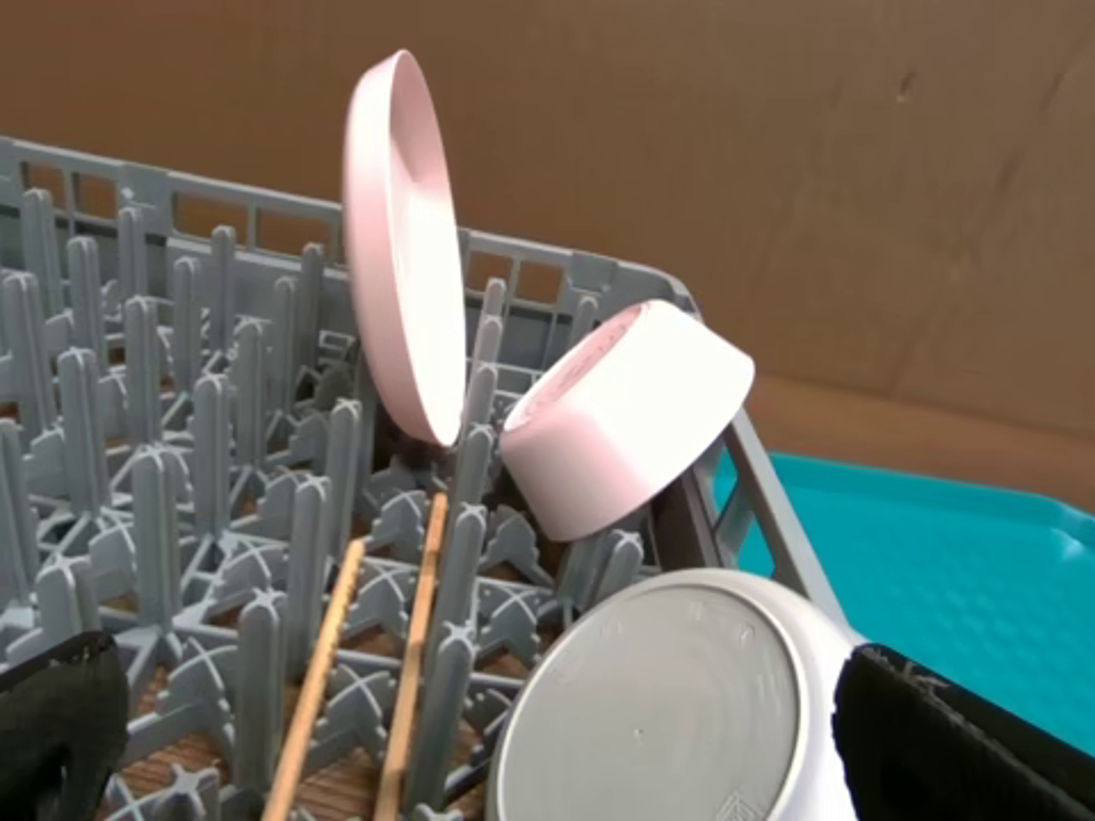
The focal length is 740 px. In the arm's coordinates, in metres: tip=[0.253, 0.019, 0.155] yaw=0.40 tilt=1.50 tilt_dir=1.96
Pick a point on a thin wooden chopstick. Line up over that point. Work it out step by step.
Thin wooden chopstick: at (313, 685)
Going straight down, the gripper lands: below the picture
Offset right in the picture ~ -0.032 m
Offset up in the picture ~ 0.107 m
Picture right, in the arm's axes = (cos(yaw), sin(yaw)) = (cos(0.40), sin(0.40)) = (0.921, 0.389)
Picture up, in the arm's axes = (-sin(yaw), cos(yaw)) = (-0.389, 0.921)
Move = offset right * picture right + offset up * picture up = -0.032 * (0.921, 0.389) + 0.107 * (-0.389, 0.921) = (-0.071, 0.086) m
Goal = tip + move = (0.253, 0.019) + (-0.071, 0.086) = (0.182, 0.105) m
Distance to move = sqrt((-0.071)**2 + 0.086**2) = 0.112 m
Lined up before the move (within 0.02 m)? 0.112 >= 0.02, so no
